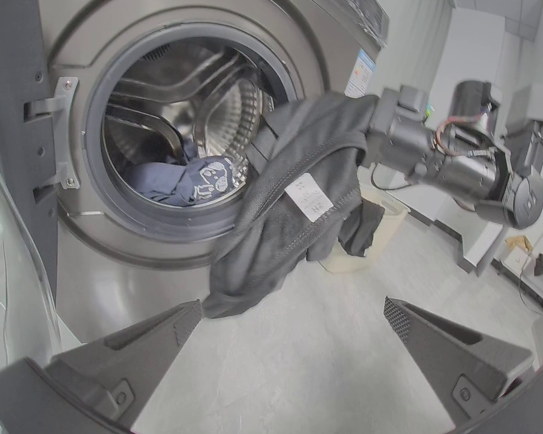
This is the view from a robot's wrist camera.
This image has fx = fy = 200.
range to the drum at pixel x=176, y=134 ... 46 centimetres.
depth of the spot at pixel x=143, y=71 ... 34 centimetres.
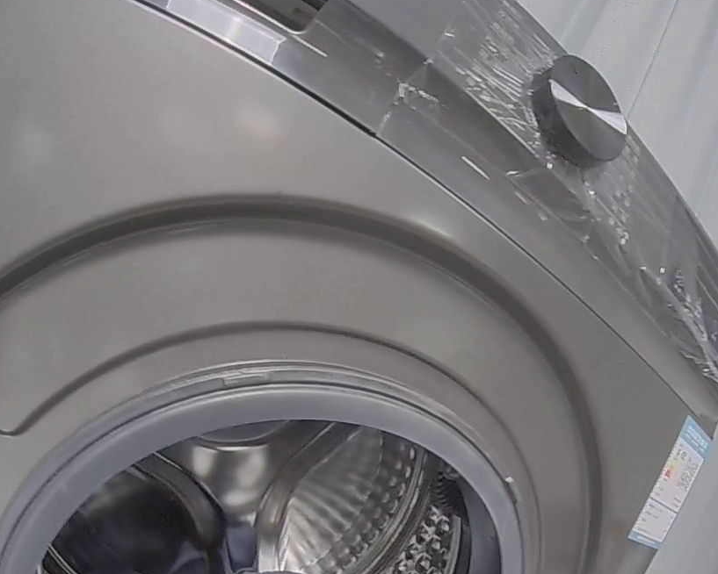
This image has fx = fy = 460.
range to the spot at pixel x=212, y=398 ... 19 centimetres.
depth of the spot at pixel x=329, y=502 ... 51 centimetres.
